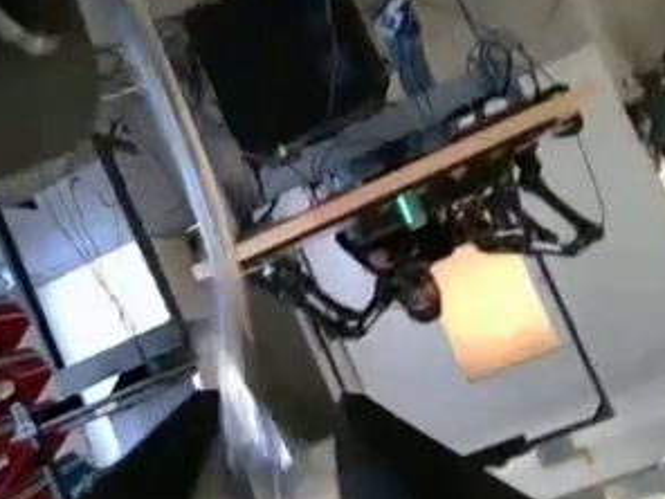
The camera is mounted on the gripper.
From where this photo was taken, how far away is the point at (39,336)? Answer in feet. Number only.
8.4
From where this photo was taken, how far away is the point at (582,457)? Answer in feet. Number only.
13.1
From where this photo was taken, how far away is the point at (497,75)? Answer in feet. Number only.
7.6
From where this photo was taken, how far away is the point at (64,320)? Answer in feet. Number only.
8.4
From where this photo was taken, how far away is the point at (443,113)? Answer in feet. Number only.
7.8
From where this photo was taken, how far away is the point at (369,61)? Answer in feet. Number only.
7.3
